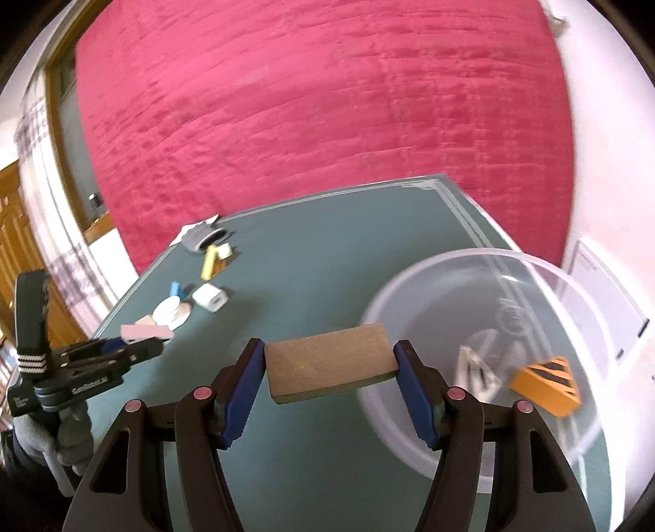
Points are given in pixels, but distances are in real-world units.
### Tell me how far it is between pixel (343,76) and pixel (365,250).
442 millimeters

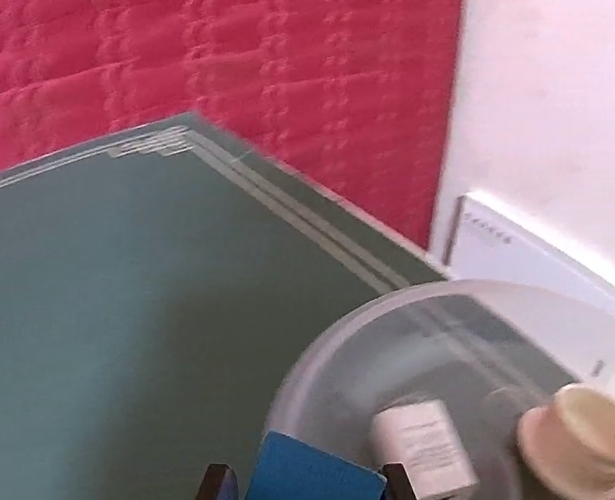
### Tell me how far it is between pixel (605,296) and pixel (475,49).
474 millimeters

